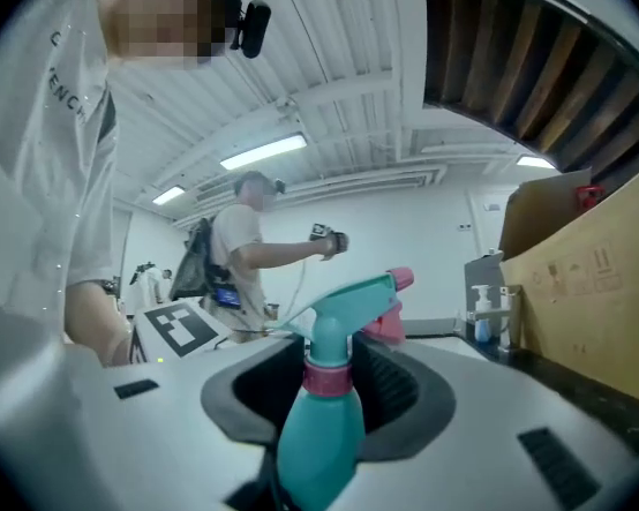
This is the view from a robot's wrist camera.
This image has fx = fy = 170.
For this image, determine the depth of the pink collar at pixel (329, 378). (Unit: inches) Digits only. 3.5
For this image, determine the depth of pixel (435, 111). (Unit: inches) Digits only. 46.7
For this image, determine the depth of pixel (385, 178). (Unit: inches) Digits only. 87.3
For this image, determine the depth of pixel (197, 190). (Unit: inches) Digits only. 114.6
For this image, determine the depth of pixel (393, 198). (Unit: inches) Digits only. 95.9
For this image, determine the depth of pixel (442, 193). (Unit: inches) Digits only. 85.3
